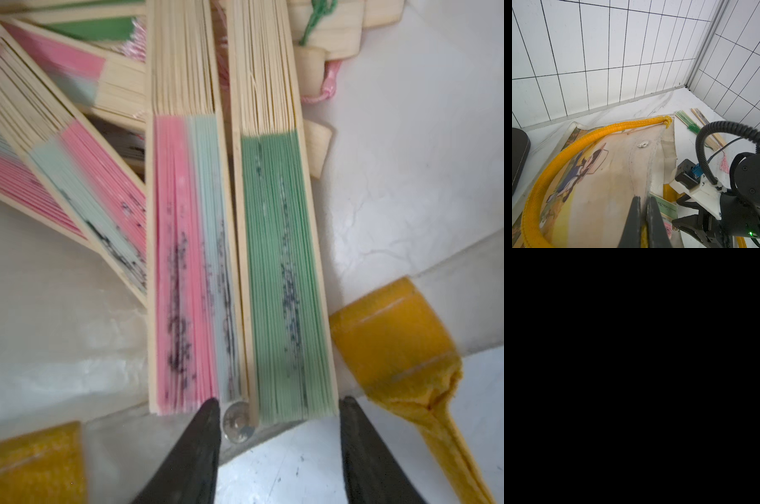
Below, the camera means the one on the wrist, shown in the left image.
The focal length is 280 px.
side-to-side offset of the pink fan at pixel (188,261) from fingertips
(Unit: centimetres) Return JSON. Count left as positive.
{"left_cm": 3.5}
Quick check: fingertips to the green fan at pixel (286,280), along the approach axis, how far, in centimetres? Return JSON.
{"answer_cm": 3.1}
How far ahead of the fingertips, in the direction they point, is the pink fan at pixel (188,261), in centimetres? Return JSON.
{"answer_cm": 3.0}
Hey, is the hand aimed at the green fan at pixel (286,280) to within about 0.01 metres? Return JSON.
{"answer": false}
